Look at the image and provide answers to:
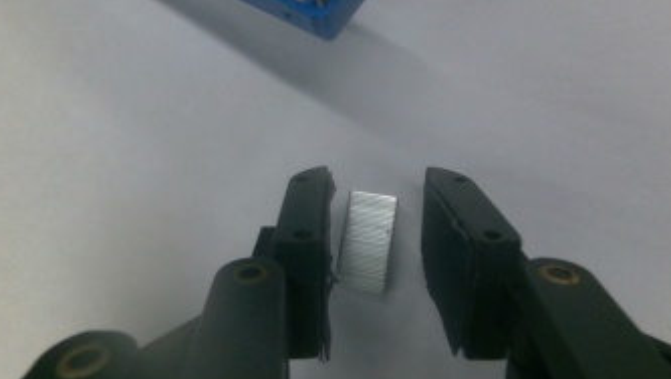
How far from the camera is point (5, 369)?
12.4 cm

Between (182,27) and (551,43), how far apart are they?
11.0cm

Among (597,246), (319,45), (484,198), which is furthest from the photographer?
(319,45)

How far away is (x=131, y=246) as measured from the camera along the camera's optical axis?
12.5 cm

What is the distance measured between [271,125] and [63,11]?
85 millimetres

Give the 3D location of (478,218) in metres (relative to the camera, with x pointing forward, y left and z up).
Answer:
(0.075, -0.025, -0.005)

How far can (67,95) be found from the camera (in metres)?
0.137

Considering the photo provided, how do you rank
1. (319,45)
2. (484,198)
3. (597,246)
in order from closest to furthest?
1. (484,198)
2. (597,246)
3. (319,45)

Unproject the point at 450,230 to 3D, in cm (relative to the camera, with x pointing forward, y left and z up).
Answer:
(7.8, -2.1, -0.7)

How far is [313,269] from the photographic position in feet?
0.237

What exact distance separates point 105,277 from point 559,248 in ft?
0.402

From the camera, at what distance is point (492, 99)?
118mm

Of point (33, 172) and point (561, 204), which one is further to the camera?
point (33, 172)

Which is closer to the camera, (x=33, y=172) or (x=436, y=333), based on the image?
(x=436, y=333)

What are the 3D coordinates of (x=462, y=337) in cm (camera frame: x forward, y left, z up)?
(7.6, -2.2, -2.6)

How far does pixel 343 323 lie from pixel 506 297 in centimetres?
5.2

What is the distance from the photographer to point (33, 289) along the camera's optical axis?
0.416 feet

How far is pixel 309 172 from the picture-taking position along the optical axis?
98 millimetres

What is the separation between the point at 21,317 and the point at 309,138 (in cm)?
9.7

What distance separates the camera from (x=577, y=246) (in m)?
0.109

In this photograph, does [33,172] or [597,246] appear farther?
[33,172]

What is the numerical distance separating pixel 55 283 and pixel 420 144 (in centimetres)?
11.1

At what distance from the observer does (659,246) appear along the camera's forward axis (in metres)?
0.106
